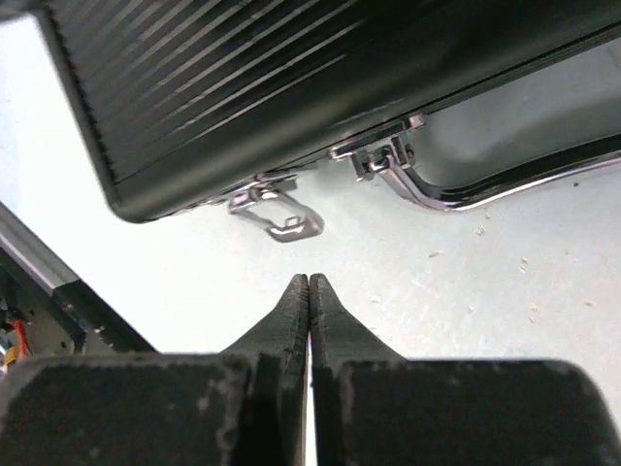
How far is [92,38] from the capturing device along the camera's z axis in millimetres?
139

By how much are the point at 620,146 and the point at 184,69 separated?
0.430 feet

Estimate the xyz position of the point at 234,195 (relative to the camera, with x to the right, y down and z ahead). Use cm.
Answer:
(-2.9, -1.4, 15.7)

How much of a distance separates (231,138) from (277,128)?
15mm

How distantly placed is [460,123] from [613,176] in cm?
5.0

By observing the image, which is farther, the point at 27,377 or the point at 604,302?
the point at 604,302

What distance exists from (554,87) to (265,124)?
9.2cm

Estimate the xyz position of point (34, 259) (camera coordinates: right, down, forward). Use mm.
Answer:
(-214, 21, 321)

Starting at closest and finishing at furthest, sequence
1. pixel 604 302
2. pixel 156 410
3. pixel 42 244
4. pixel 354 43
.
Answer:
pixel 156 410 < pixel 354 43 < pixel 604 302 < pixel 42 244

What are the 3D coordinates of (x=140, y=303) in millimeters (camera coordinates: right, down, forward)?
(-108, 45, 265)

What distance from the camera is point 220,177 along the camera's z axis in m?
0.129

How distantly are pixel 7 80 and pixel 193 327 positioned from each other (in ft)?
0.692

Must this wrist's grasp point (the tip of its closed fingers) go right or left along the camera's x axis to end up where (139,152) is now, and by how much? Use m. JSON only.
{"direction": "left", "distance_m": 0.057}

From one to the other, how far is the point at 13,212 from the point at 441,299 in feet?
1.049

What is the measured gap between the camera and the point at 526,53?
0.095 m

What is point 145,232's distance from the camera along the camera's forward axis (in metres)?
0.246

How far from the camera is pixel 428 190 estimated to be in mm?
148

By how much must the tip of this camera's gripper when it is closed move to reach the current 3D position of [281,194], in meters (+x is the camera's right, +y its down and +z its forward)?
(-0.011, -0.034, 0.022)

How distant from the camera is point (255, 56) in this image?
0.366 feet

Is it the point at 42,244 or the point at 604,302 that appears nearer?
the point at 604,302

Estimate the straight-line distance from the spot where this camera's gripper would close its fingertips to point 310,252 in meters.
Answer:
0.044

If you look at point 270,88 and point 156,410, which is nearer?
point 156,410

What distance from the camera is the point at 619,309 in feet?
0.450

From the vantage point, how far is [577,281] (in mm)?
141

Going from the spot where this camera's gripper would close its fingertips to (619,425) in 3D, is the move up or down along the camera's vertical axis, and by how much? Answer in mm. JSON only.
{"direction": "down", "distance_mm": 50}

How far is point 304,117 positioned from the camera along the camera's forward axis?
0.362 feet

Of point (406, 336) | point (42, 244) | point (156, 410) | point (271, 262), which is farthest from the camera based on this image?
point (42, 244)
